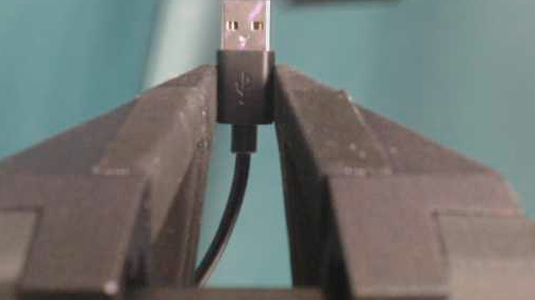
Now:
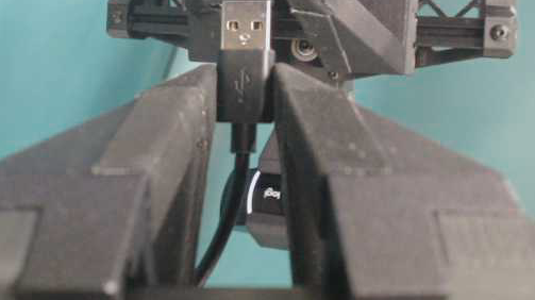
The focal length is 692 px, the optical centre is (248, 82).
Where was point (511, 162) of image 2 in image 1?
out of view
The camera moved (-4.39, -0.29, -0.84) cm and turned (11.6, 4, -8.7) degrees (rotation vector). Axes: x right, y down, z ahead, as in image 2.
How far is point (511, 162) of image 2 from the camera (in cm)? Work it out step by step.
Match in image 1: out of view, so can't triangulate
Estimated depth ≈ 74.1 cm
